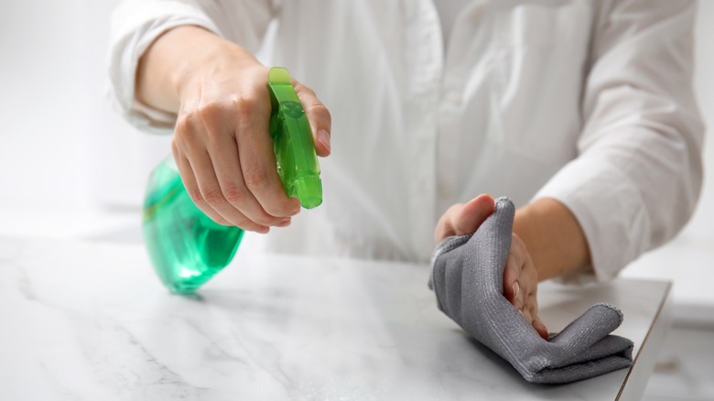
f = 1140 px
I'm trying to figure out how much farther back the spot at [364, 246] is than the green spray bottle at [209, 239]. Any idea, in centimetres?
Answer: 32.4cm farther.
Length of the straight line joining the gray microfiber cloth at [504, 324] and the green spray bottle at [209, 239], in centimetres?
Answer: Somewhere around 27.0cm.
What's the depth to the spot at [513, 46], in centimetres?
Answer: I'd say 122.1cm.
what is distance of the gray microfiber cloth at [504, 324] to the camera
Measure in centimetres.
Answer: Depth: 81.5cm.
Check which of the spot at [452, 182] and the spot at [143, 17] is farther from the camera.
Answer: The more distant is the spot at [452, 182].
